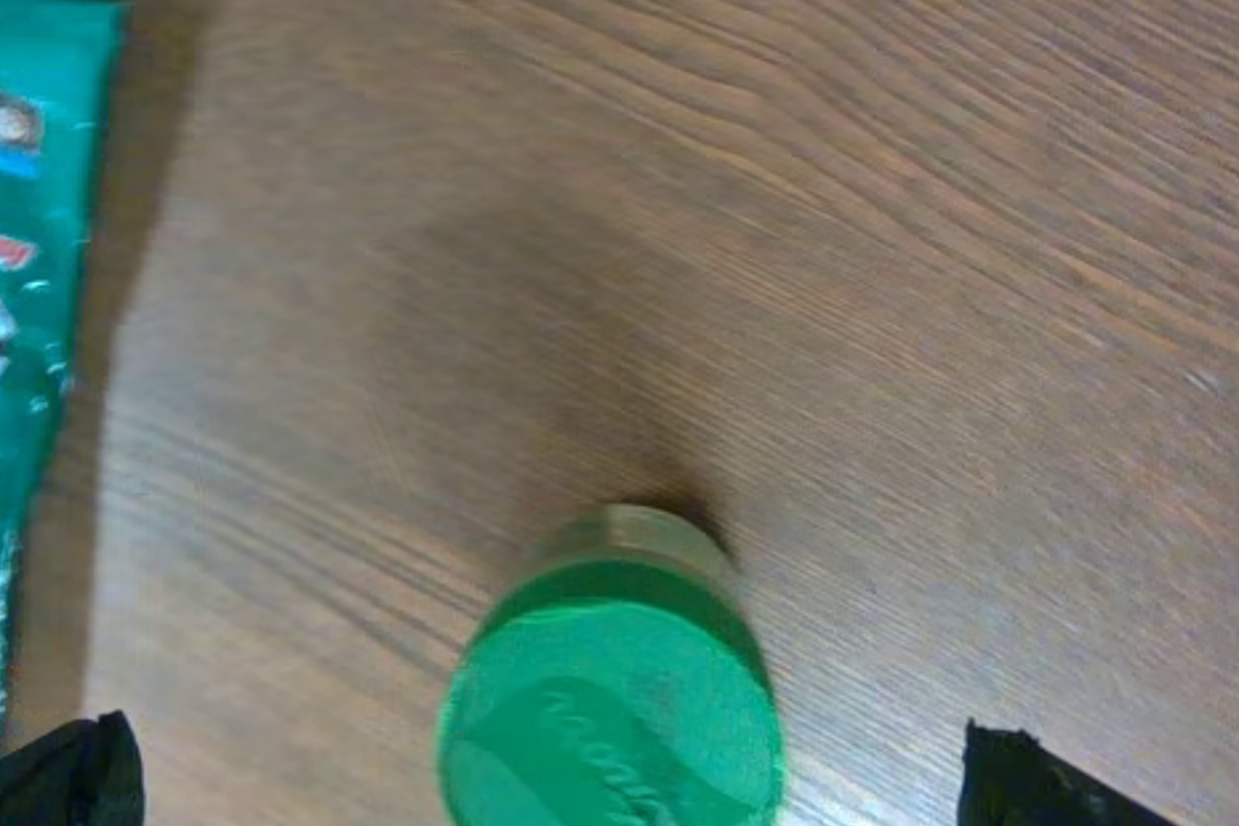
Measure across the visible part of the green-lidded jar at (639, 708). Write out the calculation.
True span ≈ 6.3 cm
Edges: (441, 772), (763, 668)
Span in pixels = √((763 − 441)² + (772 − 668)²) = 338 px
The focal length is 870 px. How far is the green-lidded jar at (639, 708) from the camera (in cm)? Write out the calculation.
Depth = focal length × true span ÷ span in pixels = 870 × 6.3 ÷ 338 = 16.2 cm
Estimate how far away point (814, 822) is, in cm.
24.3
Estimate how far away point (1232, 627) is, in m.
0.22
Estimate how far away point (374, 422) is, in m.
0.24
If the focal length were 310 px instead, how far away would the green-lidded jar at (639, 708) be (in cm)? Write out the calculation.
Depth = focal length × true span ÷ span in pixels = 310 × 6.3 ÷ 338 = 5.8 cm
